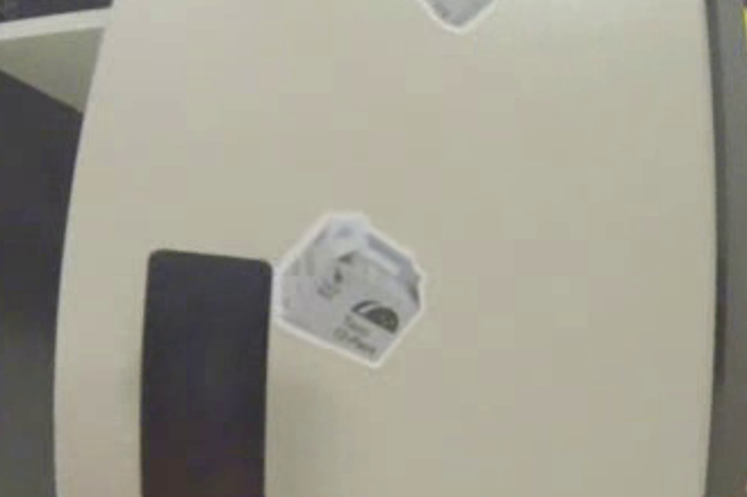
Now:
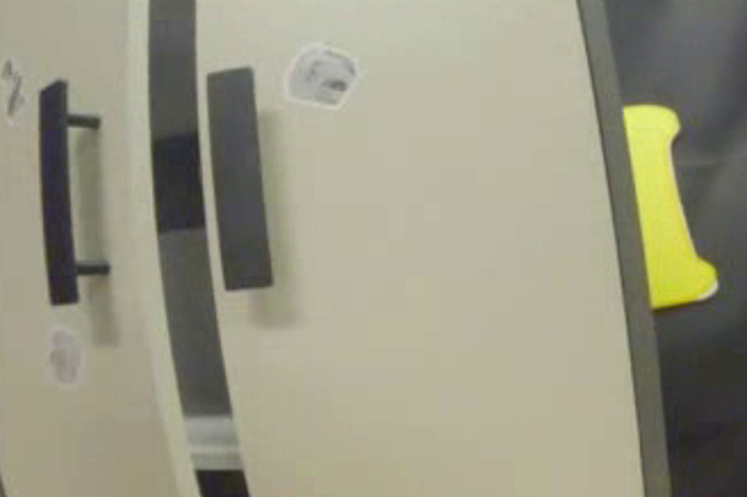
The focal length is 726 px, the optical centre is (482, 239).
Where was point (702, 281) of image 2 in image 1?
hidden
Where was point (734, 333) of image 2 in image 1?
out of view
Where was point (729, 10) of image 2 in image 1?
out of view
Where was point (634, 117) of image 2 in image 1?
hidden
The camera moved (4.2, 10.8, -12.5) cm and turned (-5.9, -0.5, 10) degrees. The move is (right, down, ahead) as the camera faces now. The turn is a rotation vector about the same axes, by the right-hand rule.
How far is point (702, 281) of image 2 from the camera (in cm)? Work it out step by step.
Match in image 1: hidden, so can't triangulate
Estimated depth: about 85.3 cm
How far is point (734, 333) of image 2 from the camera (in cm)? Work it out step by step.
Match in image 1: out of view, so can't triangulate
Estimated depth: about 85.4 cm
